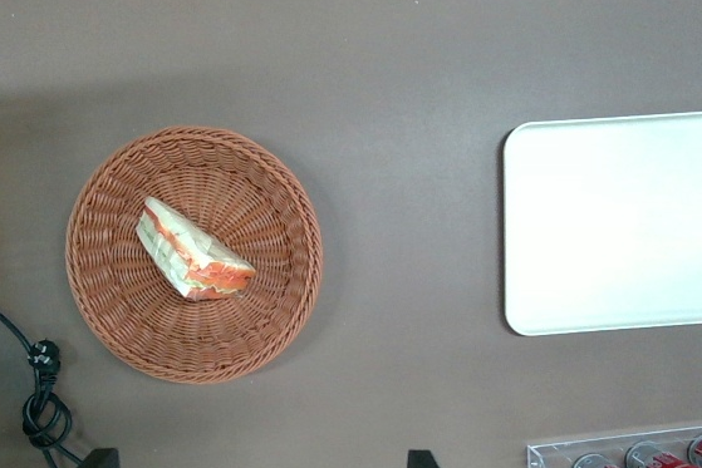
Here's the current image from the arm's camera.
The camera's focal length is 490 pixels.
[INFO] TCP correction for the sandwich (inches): left 3.8 / up 1.8
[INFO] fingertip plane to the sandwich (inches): 13.4
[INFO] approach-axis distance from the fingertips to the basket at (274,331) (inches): 16.3
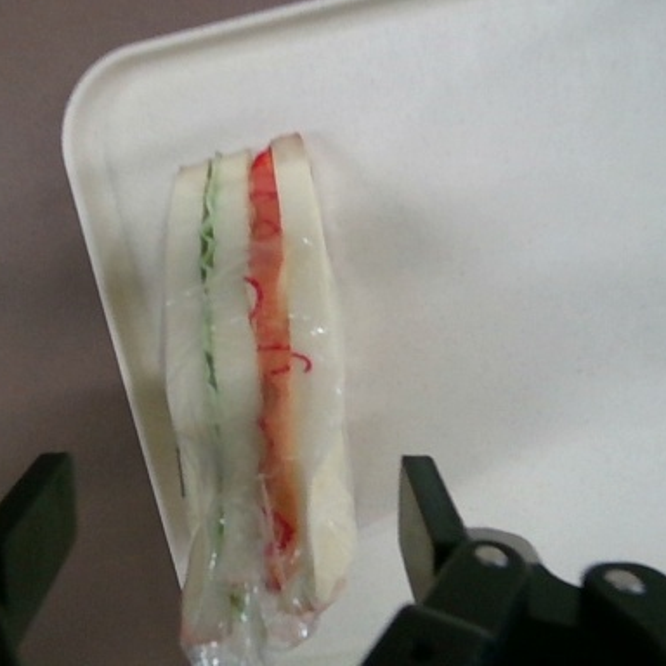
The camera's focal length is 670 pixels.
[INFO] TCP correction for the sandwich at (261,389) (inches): right 0.2 / up 0.5
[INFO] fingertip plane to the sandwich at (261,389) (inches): 0.9
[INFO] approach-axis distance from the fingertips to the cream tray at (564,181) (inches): 3.0
